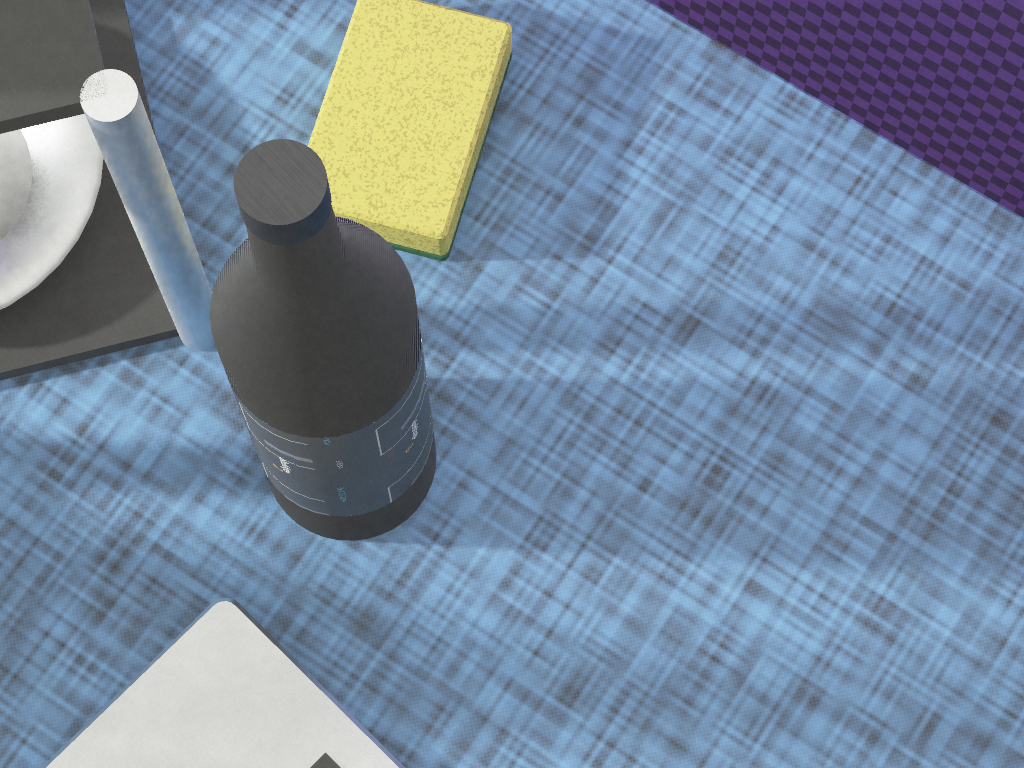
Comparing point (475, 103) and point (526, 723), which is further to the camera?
point (475, 103)

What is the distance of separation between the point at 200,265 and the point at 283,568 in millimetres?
140

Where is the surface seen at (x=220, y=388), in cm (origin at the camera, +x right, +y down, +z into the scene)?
(-13.1, 0.2, 102.1)

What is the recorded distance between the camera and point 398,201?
40.09 inches

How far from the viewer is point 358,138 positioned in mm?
1029

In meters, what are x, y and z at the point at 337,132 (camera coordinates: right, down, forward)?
(-0.079, -0.114, 1.030)

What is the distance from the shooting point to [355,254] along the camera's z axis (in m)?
0.794

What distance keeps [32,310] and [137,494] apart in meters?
0.098

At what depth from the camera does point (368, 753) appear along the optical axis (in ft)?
3.136

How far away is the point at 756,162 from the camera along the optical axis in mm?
1055

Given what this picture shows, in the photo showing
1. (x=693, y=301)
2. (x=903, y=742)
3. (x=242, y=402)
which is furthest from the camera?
(x=693, y=301)

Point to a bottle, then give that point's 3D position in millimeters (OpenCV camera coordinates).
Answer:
[323,352], at (-66, -11, 802)

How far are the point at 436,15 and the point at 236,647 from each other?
0.999ft

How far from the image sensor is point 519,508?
3.288ft

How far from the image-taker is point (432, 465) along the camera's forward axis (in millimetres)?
992

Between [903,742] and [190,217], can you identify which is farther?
[190,217]

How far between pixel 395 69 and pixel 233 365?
260 millimetres

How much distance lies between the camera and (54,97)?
0.803 meters
